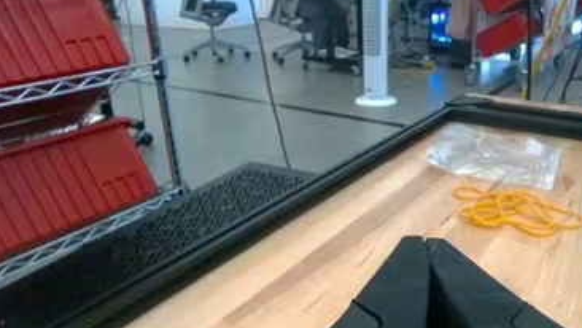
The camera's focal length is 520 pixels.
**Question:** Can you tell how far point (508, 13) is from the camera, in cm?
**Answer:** 305

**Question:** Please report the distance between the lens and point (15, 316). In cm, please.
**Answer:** 66

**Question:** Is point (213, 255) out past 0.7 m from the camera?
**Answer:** no

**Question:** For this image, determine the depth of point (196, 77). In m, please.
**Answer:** 4.80

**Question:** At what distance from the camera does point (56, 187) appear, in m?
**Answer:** 1.24

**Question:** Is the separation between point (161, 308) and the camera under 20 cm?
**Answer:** no

